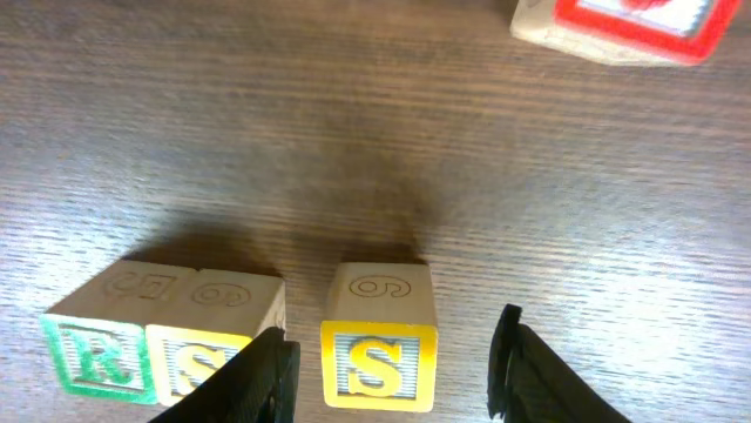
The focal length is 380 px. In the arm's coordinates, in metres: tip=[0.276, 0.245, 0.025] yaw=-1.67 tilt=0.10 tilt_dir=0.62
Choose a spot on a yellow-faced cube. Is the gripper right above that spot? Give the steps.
Yellow-faced cube: at (379, 327)
Spot straight below the gripper: (373, 331)
Offset right in the picture ≈ 0.002 m
Offset up in the picture ≈ 0.001 m
Picture right, in the arm's axes = (cos(yaw), sin(yaw)) = (cos(-1.67), sin(-1.67)) = (-0.099, -0.995)
Picture up, in the arm's axes = (-sin(yaw), cos(yaw)) = (0.995, -0.099)
Move = offset right × picture right + offset up × picture up = 0.002 × (-0.099, -0.995) + 0.001 × (0.995, -0.099) = (0.001, -0.002) m
Target = tip + move = (0.276, 0.245) + (0.001, -0.002) = (0.277, 0.243) m
Distance to move = √(0.001² + (-0.002)²) = 0.002 m
Lined up (within 0.02 m)? 0.002 < 0.02, so yes
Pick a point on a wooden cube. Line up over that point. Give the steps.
Wooden cube: at (228, 304)
Spot straight below the gripper: (373, 331)
Offset right in the picture ≈ -0.045 m
Offset up in the picture ≈ -0.002 m
Picture right, in the arm's axes = (cos(yaw), sin(yaw)) = (cos(-1.67), sin(-1.67)) = (-0.099, -0.995)
Picture up, in the arm's axes = (-sin(yaw), cos(yaw)) = (0.995, -0.099)
Move = offset right × picture right + offset up × picture up = -0.045 × (-0.099, -0.995) + (-0.002) × (0.995, -0.099) = (0.002, 0.045) m
Target = tip + move = (0.276, 0.245) + (0.002, 0.045) = (0.278, 0.290) m
Distance to move = √(0.002² + 0.045²) = 0.045 m
Lined up before moving (within 0.02 m)? 0.045 ≥ 0.02, so no
